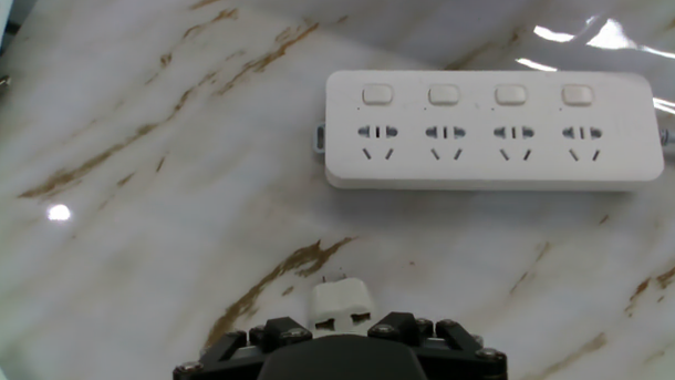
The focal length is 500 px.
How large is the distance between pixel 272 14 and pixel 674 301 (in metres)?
0.328

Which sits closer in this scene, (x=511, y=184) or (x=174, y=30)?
(x=511, y=184)

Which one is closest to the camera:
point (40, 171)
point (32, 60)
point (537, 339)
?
point (537, 339)

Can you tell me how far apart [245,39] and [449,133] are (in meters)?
0.161

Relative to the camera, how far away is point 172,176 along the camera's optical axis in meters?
0.331

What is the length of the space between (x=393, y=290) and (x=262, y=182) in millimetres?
110

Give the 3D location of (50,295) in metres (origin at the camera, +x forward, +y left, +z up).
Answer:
(0.310, 0.176, -0.064)

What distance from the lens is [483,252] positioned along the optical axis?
1.039 ft

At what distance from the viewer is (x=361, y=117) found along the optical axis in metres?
0.311

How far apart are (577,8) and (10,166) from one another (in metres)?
0.409

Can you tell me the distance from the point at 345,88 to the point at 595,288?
0.200 m

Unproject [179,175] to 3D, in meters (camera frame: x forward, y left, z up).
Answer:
(0.331, 0.104, 0.009)

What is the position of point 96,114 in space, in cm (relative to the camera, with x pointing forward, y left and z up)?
(34.3, 16.3, 5.1)

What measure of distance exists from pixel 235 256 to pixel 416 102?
0.150 metres

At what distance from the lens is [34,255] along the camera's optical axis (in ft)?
1.039

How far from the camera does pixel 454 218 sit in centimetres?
32.3

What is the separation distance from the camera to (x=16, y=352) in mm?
300

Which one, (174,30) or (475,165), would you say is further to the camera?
(174,30)

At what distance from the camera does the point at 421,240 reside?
319 mm

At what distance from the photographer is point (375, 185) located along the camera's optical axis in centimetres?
31.0

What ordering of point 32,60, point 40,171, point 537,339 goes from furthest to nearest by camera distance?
point 32,60, point 40,171, point 537,339

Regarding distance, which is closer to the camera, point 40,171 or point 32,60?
point 40,171

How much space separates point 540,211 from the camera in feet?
1.063
